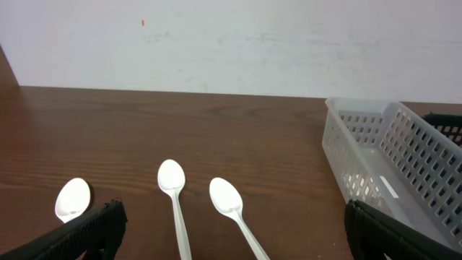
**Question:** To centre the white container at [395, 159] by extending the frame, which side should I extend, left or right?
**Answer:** Right.

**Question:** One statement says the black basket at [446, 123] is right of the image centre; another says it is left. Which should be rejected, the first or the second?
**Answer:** The second.

